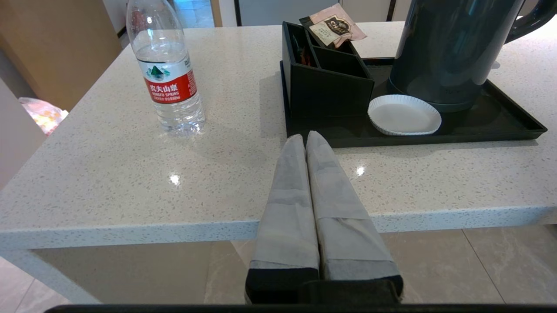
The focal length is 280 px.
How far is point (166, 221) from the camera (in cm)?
31.2
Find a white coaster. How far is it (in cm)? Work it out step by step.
Position in the image: (404, 114)
Opposite edges: (367, 115), (440, 115)
Size in the image = 440 - 367 = 73 px
Physical size: about 10.4 cm
Distance = focal length * physical size / size in the image = 280 * 10.4 / 73 = 39.9 cm
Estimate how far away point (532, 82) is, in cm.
50.6
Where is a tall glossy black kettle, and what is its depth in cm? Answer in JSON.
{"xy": [452, 47], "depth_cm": 38.0}
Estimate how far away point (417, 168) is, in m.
0.36
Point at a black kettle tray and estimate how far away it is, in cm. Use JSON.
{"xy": [513, 126], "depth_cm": 40.6}
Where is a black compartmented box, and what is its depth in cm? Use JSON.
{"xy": [324, 74], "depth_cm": 37.9}
